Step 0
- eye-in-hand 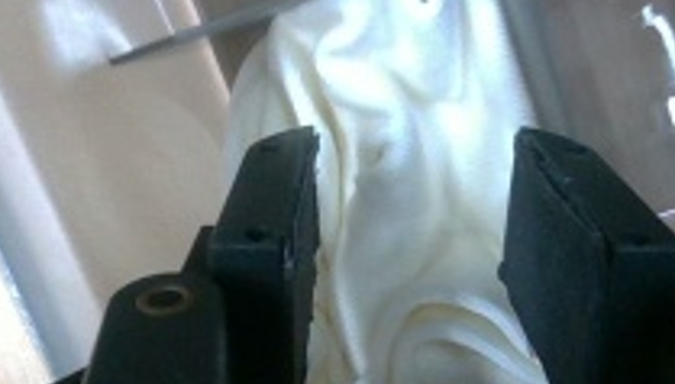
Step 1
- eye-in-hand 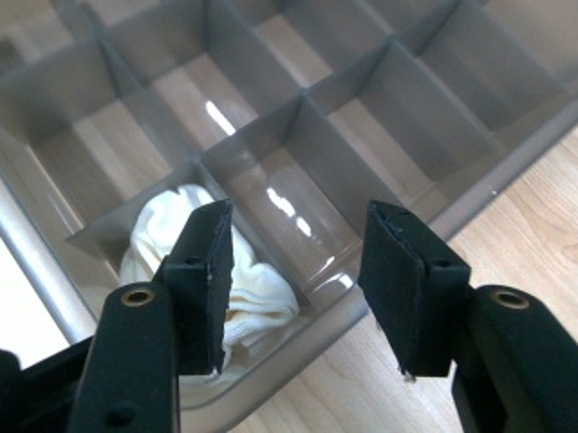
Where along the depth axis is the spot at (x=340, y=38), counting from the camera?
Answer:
24.1 cm.
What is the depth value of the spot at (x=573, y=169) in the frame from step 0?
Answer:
8.8 cm.
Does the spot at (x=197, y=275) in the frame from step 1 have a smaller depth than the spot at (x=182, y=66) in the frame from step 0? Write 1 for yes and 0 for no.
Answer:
1
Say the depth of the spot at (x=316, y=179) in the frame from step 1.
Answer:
21.9 cm.
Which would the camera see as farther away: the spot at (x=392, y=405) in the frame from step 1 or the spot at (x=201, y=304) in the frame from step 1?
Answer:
The spot at (x=392, y=405) in the frame from step 1.
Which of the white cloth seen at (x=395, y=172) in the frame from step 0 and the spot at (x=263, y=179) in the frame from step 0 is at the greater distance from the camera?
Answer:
The white cloth seen at (x=395, y=172) in the frame from step 0.
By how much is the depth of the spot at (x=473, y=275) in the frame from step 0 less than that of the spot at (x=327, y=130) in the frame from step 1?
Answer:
7.5 cm.
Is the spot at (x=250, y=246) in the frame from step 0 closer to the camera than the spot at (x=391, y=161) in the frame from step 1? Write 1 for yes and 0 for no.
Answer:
1
